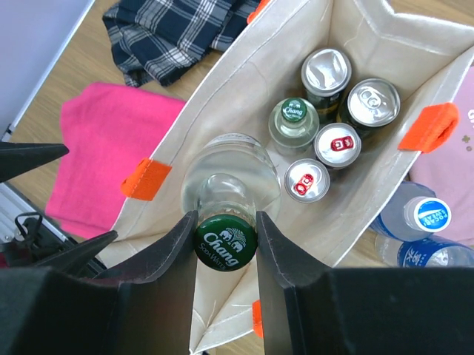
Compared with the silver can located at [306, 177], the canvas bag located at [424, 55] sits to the right in the photo.
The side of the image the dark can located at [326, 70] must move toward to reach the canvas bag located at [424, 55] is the right.
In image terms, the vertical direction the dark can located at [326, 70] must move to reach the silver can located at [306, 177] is down.
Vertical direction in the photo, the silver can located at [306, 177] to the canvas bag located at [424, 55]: up.
